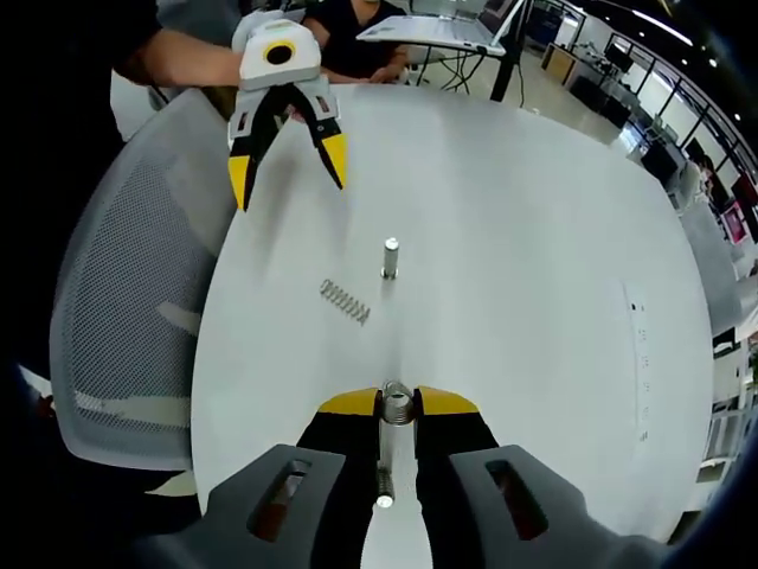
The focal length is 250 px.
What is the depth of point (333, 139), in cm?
18.8
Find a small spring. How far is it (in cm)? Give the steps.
Position in the image: (333, 293)
Edge pixels: (321, 284), (367, 318)
Span in pixels = √((367 - 321)² + (318 - 284)²) = 57 px
Physical span ≈ 5.6 cm
Depth = focal length × physical span / span in pixels = 250 × 5.6 / 57 = 24.6 cm
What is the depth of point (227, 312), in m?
0.221
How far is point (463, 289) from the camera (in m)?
0.246
